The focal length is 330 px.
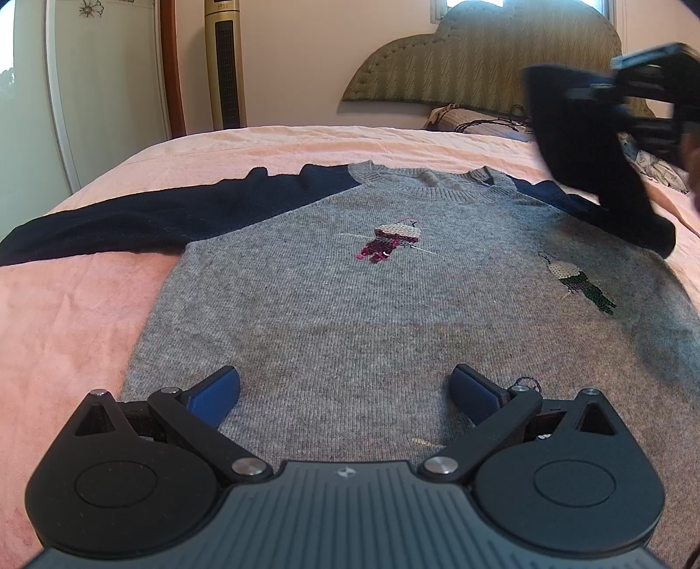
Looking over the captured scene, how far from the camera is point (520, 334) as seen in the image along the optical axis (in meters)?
0.158

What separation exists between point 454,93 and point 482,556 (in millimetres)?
1478

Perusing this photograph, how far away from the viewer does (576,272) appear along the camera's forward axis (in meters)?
0.204

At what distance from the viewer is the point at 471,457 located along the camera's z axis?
0.062 m

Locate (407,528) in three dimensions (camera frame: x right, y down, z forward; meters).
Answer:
(0.010, 0.039, 0.043)

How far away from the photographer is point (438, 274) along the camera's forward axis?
0.199 m

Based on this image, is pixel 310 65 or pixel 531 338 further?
pixel 310 65

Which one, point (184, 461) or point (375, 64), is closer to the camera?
point (184, 461)

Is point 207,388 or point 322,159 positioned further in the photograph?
point 322,159

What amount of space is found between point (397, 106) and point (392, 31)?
34.2 centimetres

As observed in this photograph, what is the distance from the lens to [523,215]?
0.279 meters

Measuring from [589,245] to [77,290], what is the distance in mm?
426

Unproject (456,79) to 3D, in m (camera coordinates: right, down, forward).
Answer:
(0.463, -0.887, 1.104)

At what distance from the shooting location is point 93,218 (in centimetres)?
25.1

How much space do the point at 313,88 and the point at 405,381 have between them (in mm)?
1333

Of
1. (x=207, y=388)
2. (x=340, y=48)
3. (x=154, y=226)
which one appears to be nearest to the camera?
(x=207, y=388)

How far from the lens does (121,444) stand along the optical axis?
0.186ft

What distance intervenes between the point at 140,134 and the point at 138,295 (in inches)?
45.23

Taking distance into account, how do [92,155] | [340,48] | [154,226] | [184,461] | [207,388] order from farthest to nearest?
[340,48]
[92,155]
[154,226]
[207,388]
[184,461]

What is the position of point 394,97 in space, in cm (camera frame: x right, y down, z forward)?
(20.0, -79.2, 115.9)

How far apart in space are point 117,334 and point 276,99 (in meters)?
1.304

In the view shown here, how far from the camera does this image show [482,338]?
0.156m

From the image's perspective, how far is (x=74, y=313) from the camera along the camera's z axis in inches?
6.38
